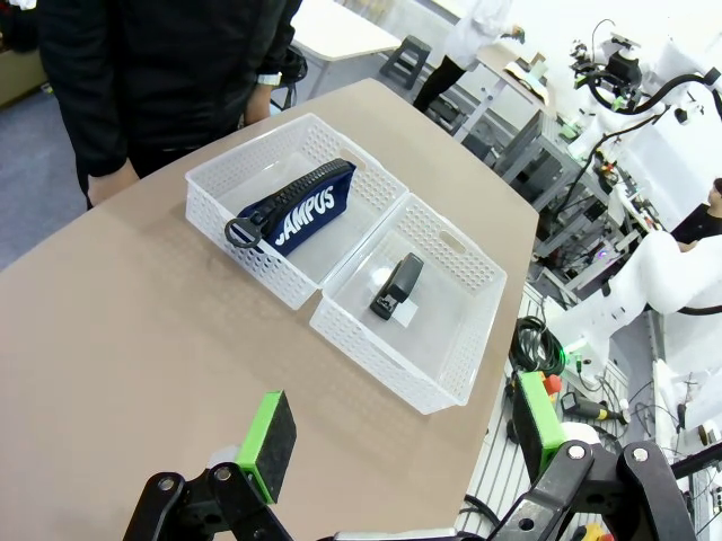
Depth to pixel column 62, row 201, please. about 1314 millimeters
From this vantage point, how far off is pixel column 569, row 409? about 837 millimeters
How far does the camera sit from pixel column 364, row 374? about 503 millimeters
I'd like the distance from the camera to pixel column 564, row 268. about 2758 millimeters
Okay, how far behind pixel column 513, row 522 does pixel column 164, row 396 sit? about 302 millimeters
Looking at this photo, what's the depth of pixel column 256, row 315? about 477 millimeters
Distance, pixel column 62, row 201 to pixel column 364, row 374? about 1513 millimeters
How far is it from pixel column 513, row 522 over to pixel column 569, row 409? about 928 millimeters
